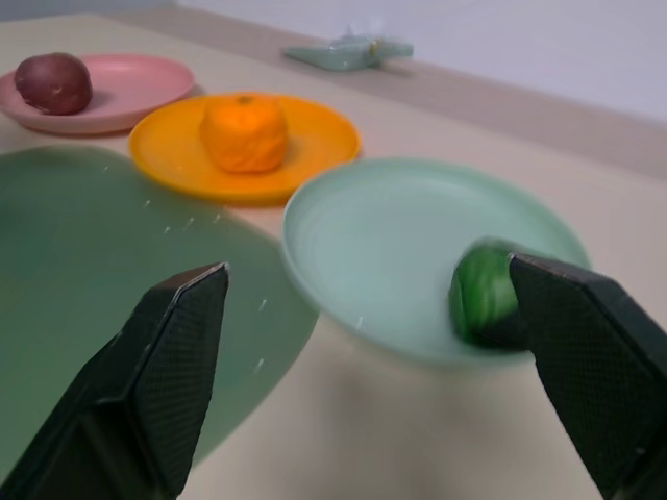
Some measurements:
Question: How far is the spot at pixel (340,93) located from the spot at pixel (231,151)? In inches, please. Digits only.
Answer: 9.6

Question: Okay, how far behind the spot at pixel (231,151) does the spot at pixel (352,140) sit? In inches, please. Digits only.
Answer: 2.3

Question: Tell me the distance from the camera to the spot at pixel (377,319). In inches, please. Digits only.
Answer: 8.9

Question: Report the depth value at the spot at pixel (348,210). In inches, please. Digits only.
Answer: 12.1

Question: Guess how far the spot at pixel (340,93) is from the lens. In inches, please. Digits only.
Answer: 20.1

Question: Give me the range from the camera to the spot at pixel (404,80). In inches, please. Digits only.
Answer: 22.4

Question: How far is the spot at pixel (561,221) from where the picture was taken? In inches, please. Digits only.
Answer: 11.1

